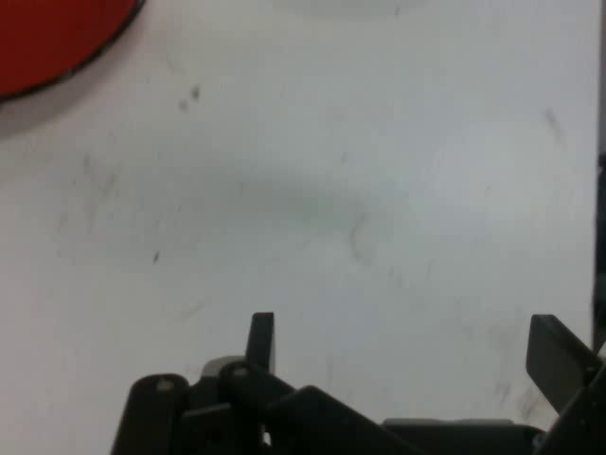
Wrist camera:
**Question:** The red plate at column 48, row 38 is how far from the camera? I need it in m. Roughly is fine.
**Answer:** ~0.38 meters

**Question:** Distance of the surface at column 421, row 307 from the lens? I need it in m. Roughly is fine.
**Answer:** ~0.37 meters

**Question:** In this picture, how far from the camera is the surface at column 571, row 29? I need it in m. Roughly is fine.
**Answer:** ~0.41 meters

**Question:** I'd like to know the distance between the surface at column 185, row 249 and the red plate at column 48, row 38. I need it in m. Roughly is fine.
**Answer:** ~0.17 meters

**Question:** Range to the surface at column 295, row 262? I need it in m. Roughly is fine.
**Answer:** ~0.37 meters

